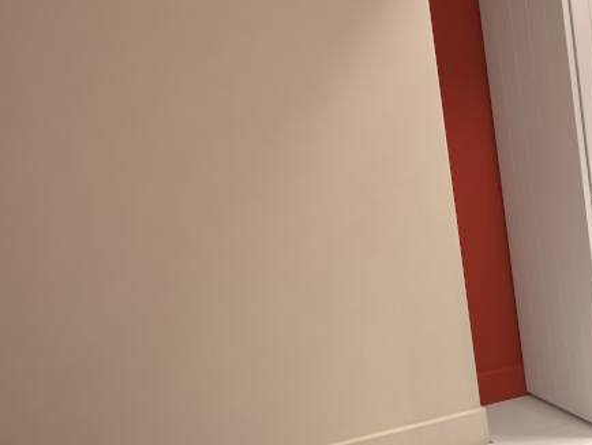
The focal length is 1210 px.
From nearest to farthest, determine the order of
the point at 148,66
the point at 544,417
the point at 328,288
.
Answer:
1. the point at 148,66
2. the point at 328,288
3. the point at 544,417

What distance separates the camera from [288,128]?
467 cm

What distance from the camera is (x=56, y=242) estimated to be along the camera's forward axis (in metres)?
4.44

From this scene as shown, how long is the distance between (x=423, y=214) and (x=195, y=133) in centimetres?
100

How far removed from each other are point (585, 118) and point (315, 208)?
1.11 m

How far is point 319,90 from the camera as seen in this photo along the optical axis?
4.69 metres

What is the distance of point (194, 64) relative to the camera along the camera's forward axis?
4.53 meters

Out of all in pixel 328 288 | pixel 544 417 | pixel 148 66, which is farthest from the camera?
pixel 544 417

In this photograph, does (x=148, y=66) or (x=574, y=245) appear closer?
(x=148, y=66)

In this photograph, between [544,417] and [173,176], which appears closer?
[173,176]

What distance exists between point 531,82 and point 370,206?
867 mm

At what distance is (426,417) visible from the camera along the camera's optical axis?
4968 millimetres

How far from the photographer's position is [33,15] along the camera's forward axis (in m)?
4.34

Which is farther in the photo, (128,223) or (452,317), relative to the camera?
(452,317)

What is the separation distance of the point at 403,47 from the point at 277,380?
1.40 m

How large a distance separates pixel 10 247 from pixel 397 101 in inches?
63.0

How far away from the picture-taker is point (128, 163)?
177 inches

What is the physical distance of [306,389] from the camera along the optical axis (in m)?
4.80

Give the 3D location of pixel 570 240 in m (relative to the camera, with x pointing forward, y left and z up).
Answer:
(4.91, -1.11, -0.07)

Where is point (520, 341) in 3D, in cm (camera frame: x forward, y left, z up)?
(555, -102, -54)

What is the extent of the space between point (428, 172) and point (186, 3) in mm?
1186

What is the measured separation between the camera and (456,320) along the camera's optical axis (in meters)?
4.96

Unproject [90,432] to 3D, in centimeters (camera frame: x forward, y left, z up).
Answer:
(455, 77, -78)
